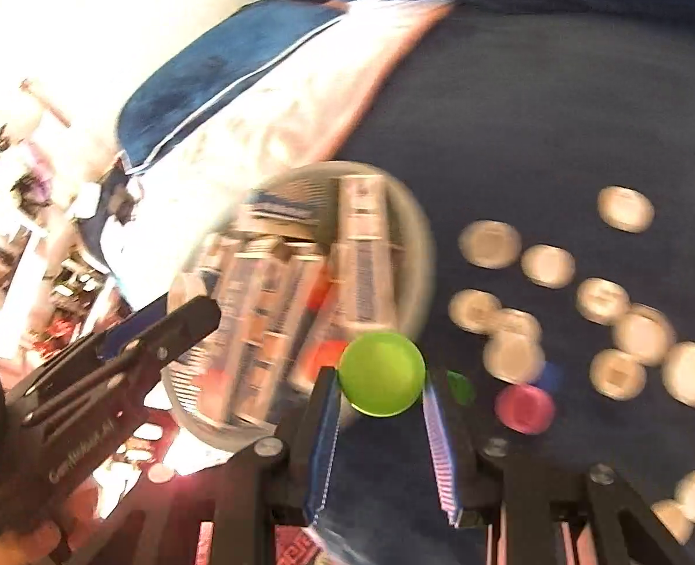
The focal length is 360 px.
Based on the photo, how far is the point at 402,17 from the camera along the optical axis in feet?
1.910

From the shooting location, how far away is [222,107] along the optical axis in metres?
0.701

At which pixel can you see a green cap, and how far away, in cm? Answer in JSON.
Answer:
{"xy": [381, 373], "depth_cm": 12.2}

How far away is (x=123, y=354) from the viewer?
123 mm

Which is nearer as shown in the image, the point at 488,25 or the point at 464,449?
the point at 464,449

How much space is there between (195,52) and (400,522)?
1095 millimetres

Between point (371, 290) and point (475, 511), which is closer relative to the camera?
point (475, 511)

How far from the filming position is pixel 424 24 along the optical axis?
52.2cm

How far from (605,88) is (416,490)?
1.529ft

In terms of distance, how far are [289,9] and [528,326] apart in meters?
0.969

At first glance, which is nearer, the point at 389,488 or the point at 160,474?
the point at 160,474

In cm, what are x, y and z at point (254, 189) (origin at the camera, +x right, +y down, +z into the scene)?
(-9.7, -9.5, 35.1)

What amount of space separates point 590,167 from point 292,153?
0.372 meters

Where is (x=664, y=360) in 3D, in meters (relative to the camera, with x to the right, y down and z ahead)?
(0.211, 0.051, 0.164)

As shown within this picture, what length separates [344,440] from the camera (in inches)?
10.20

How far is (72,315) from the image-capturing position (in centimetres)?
81.7

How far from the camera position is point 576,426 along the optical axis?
18.1cm

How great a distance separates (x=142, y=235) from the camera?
0.597 metres
